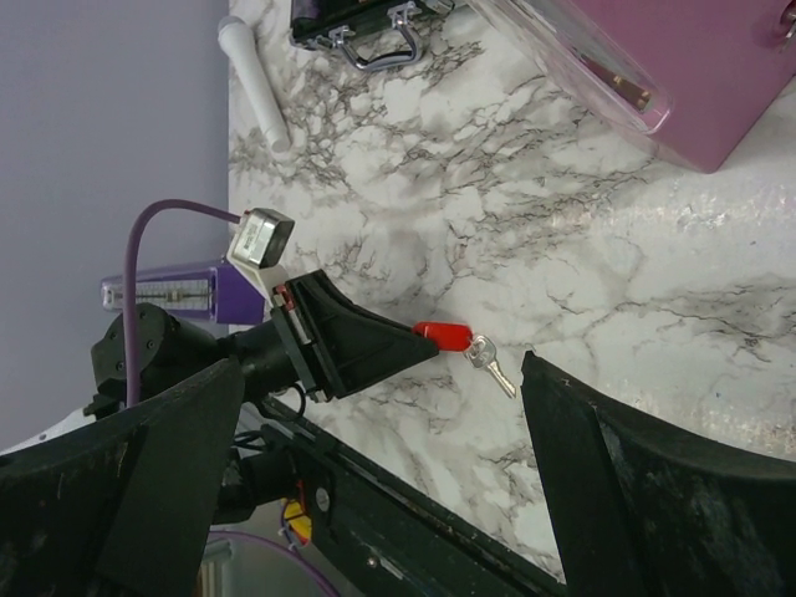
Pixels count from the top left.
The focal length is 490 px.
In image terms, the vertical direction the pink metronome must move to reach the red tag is down.
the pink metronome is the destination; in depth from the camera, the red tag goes closer
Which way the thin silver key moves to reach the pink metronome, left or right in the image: right.
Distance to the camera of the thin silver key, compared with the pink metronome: farther.
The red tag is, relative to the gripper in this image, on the right.
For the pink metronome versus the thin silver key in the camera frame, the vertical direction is up.
